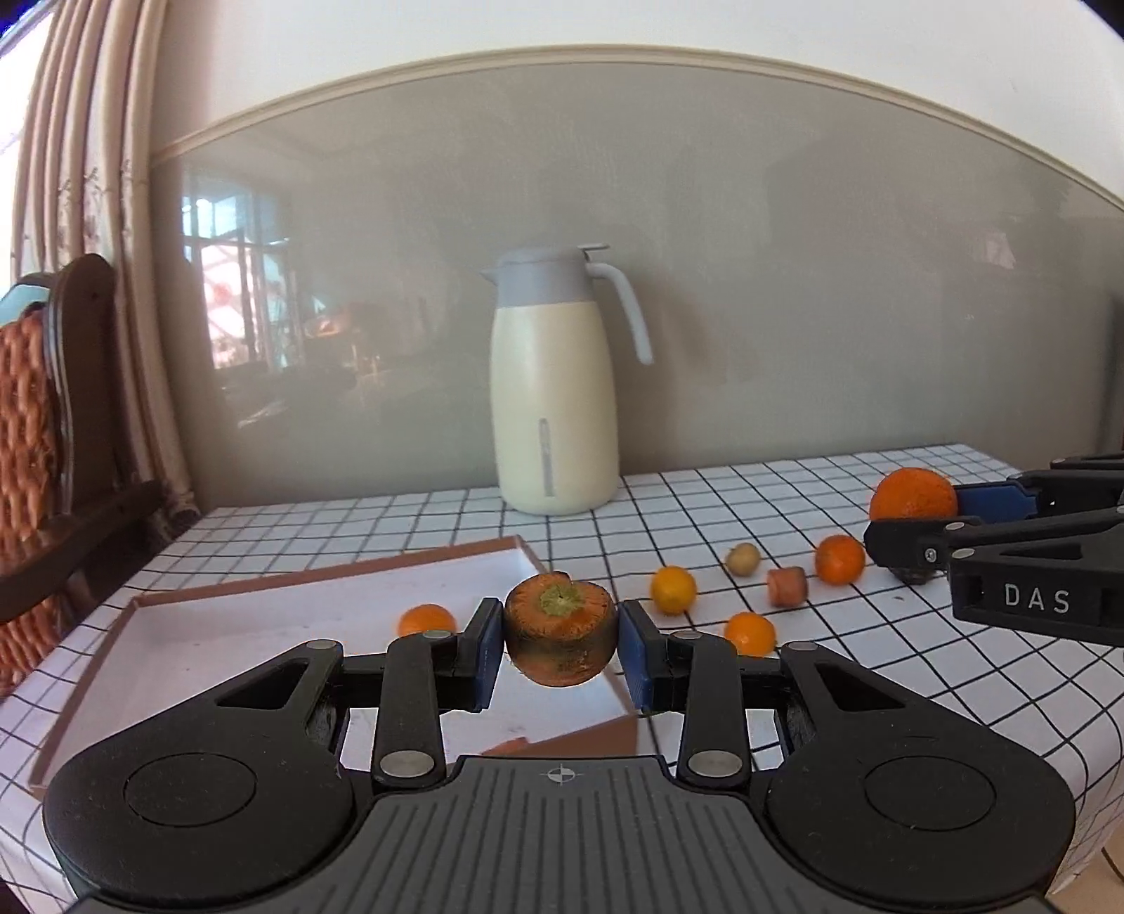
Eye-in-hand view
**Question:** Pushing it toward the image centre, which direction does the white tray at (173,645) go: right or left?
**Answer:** Right.

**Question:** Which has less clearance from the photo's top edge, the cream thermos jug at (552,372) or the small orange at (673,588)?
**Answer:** The cream thermos jug.

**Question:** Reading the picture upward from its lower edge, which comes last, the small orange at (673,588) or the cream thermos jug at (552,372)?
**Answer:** The cream thermos jug.

